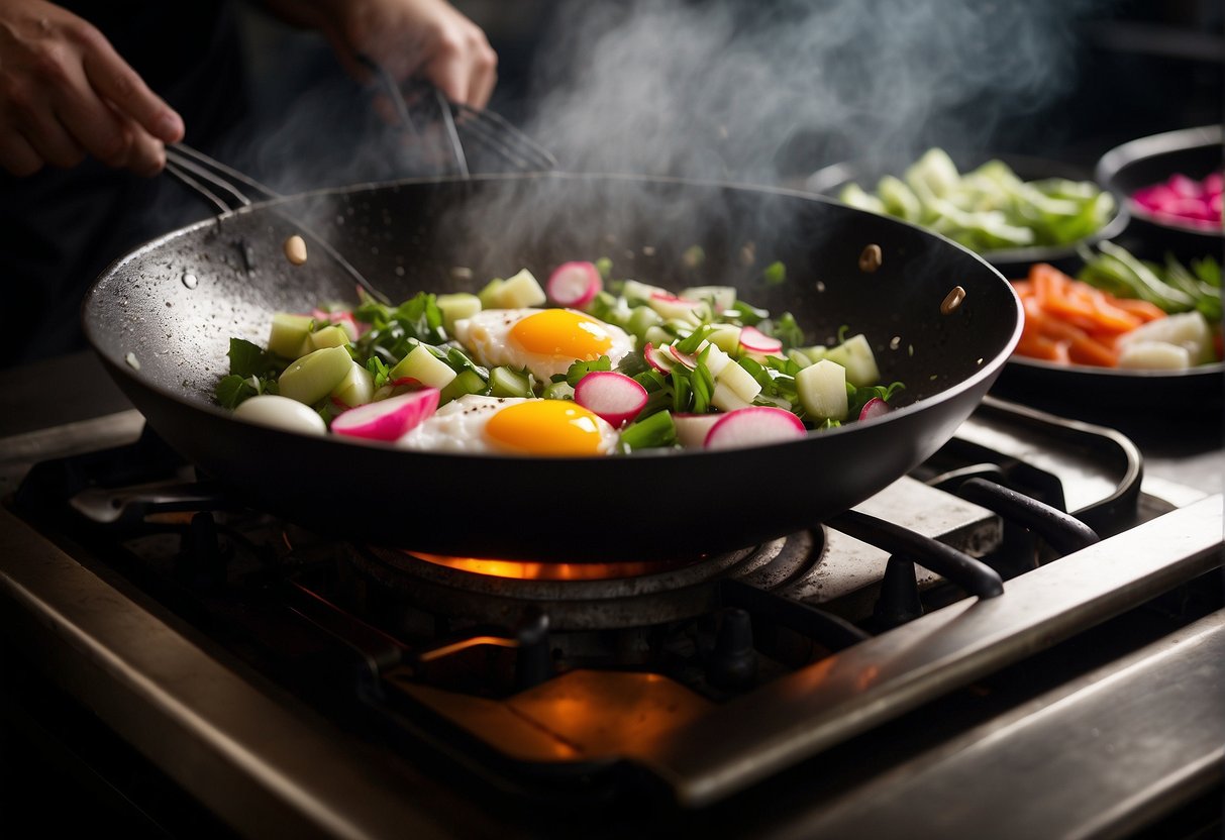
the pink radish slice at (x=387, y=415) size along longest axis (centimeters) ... 4
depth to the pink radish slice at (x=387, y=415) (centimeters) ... 61
